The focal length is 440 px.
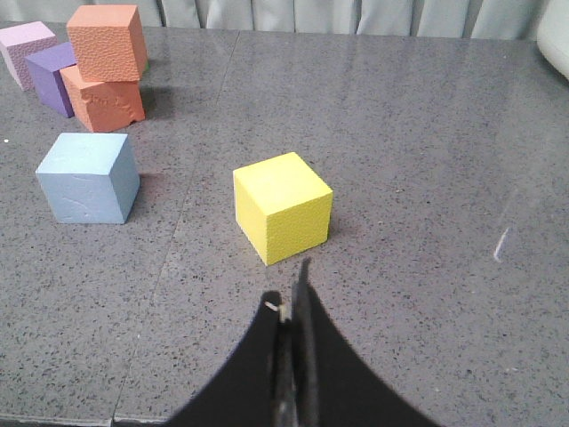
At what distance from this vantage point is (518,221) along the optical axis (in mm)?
411

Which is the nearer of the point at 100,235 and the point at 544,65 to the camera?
the point at 100,235

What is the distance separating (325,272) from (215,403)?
300 mm

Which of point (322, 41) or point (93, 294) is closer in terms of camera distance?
point (93, 294)

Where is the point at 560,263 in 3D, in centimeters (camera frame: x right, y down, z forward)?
(23.5, 5.1, 37.3)

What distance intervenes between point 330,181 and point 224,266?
14.8 centimetres

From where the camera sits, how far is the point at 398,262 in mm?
371

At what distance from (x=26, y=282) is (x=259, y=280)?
0.606 feet

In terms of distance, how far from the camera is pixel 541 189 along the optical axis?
444 millimetres

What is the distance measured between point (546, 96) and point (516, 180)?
0.677ft

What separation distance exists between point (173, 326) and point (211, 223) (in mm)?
108

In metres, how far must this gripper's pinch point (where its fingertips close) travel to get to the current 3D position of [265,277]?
0.24

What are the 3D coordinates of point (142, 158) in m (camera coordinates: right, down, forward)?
(-0.150, -0.048, 0.473)

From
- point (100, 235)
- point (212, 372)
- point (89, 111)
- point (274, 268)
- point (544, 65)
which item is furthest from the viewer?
point (544, 65)

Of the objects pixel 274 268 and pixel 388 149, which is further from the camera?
pixel 388 149

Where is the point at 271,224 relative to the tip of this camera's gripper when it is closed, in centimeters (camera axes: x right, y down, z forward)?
(-1.1, -1.6, 21.8)

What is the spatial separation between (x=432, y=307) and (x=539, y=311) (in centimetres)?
8.1

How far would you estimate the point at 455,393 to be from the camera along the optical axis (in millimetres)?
290

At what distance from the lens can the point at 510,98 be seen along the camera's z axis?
58.2cm

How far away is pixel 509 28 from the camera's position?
2.355ft

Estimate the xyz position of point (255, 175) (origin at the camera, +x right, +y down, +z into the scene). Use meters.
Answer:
(-0.022, -0.023, 0.359)

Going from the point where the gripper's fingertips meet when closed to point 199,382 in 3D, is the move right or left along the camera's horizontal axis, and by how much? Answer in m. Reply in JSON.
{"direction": "left", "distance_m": 0.058}

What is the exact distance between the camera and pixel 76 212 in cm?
39.0

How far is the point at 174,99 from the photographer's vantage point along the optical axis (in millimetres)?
566

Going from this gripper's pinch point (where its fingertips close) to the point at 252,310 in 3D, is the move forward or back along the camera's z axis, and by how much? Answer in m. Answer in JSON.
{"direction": "forward", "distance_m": 0.217}

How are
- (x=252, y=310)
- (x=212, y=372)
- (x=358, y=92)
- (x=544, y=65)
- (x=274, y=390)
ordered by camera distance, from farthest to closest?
1. (x=544, y=65)
2. (x=358, y=92)
3. (x=252, y=310)
4. (x=212, y=372)
5. (x=274, y=390)

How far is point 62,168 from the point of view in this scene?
0.36 meters
